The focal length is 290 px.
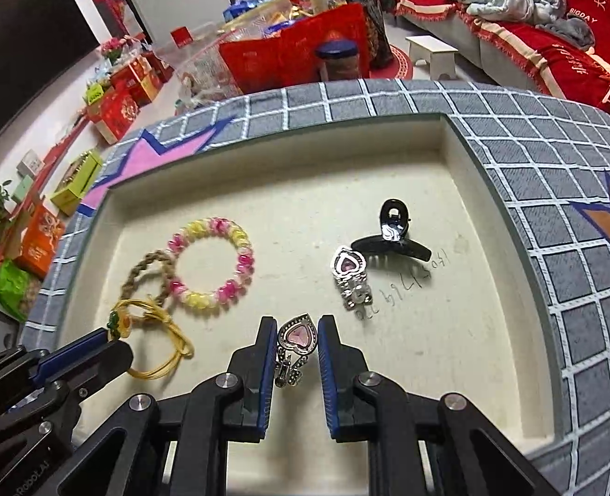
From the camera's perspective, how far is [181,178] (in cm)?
20.8

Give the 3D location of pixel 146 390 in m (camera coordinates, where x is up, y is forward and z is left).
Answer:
(-0.088, 0.140, 0.098)

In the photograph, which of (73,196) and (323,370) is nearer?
(323,370)

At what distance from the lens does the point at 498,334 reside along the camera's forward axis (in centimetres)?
12.1

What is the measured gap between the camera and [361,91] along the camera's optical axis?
0.26 metres

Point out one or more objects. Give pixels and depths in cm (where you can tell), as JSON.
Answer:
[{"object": "pink heart pendant clip", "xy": [297, 338], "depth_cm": 12.4}, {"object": "silver heart clip", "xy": [349, 275], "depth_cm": 14.9}, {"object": "cream tray", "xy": [479, 346], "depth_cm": 12.1}, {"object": "yellow bead", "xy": [149, 341], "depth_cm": 15.8}, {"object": "pink-and-yellow bead bracelet", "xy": [209, 262]}]

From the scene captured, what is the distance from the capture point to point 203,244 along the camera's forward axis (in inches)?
7.47

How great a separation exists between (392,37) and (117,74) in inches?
86.92

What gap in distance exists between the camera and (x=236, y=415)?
0.07m

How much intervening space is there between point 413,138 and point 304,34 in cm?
48.2

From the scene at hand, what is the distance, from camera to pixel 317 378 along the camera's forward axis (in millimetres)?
130

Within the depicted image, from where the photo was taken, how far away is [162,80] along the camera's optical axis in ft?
6.82

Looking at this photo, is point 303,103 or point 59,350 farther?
point 303,103

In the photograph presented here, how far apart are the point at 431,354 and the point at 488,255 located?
6.8 centimetres

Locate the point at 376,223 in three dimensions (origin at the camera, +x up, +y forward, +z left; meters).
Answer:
(0.015, 0.170, -0.044)

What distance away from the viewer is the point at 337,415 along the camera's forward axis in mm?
69

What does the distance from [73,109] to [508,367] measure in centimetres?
277.2

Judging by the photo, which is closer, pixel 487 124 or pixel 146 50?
pixel 487 124
